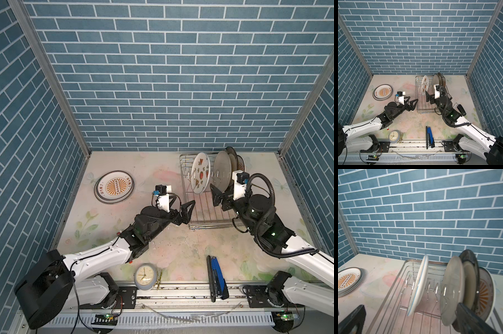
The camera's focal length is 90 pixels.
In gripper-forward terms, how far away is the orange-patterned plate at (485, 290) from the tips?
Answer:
128 mm or so.
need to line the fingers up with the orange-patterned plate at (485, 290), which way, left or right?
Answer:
right
